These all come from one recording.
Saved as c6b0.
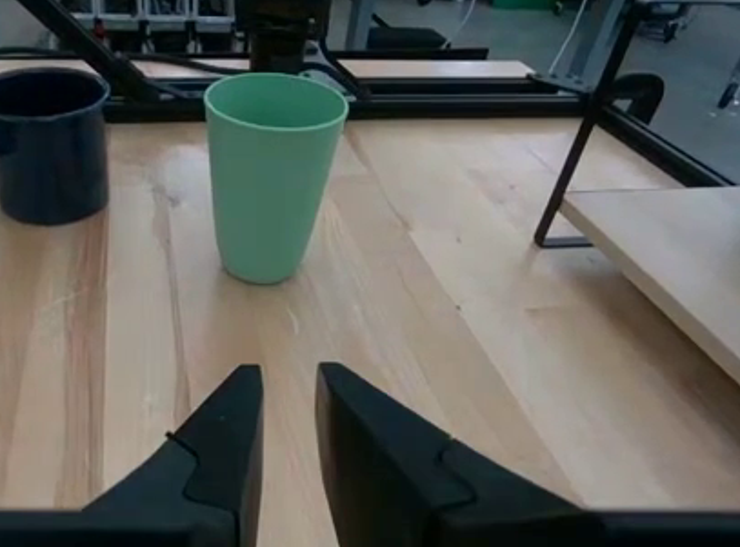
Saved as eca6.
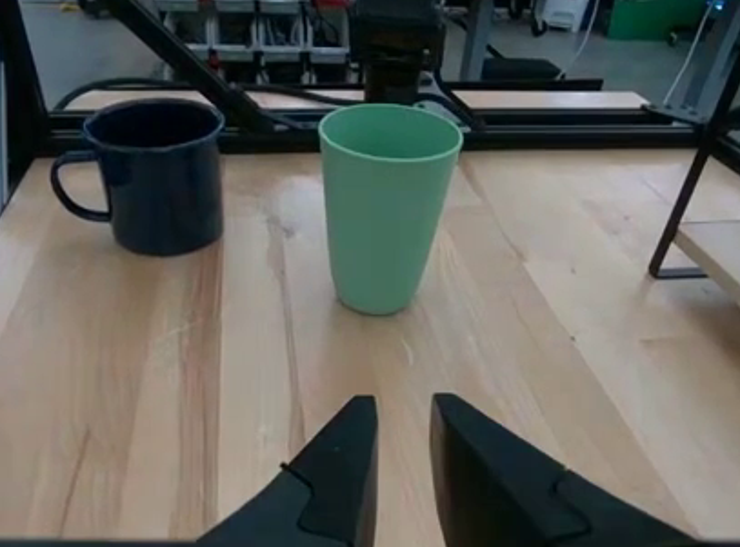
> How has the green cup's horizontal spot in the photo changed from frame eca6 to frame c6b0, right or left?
Left.
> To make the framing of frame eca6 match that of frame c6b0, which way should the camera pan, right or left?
Right.
